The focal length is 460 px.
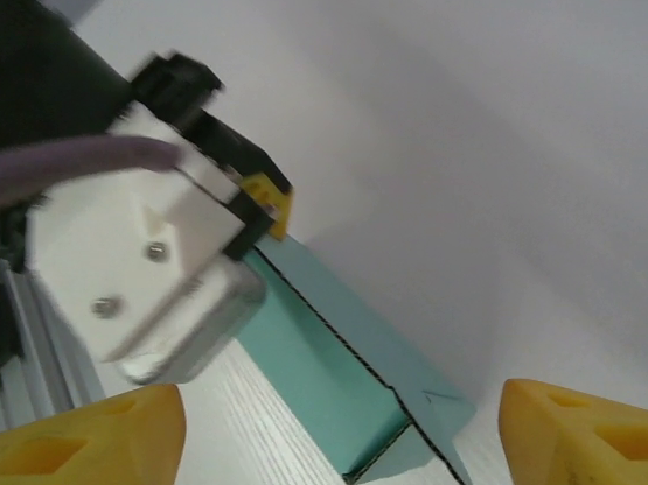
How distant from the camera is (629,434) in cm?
7.1

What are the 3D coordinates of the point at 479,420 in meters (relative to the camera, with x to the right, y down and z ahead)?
(0.081, 0.093, 0.238)

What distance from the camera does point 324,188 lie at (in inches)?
12.60

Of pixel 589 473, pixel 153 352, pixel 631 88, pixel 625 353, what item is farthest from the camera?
pixel 631 88

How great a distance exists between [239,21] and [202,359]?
0.374 meters

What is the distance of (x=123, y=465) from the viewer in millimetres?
71

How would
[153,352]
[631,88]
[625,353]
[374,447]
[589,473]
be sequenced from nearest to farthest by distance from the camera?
1. [589,473]
2. [153,352]
3. [374,447]
4. [625,353]
5. [631,88]

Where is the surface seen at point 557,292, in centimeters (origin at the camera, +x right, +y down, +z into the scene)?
(12.5, 2.7, 24.1)

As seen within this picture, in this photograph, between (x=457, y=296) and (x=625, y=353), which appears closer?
(x=625, y=353)

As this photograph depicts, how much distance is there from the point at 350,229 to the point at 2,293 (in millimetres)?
331

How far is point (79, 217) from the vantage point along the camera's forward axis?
129 millimetres

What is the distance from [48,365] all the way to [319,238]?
0.816 feet

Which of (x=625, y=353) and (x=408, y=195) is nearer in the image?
(x=625, y=353)

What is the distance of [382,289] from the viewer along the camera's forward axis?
0.280 metres

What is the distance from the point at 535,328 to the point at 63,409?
340mm

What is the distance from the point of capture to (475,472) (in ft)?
0.758

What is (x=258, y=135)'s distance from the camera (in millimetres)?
360

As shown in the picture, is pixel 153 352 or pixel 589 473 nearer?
pixel 589 473

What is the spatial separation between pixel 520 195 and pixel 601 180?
0.143 ft

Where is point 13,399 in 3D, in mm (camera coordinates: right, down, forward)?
(-250, 126, 374)

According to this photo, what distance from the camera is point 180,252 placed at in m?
0.111

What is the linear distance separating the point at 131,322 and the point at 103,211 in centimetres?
3.2

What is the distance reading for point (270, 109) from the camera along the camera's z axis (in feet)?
1.194
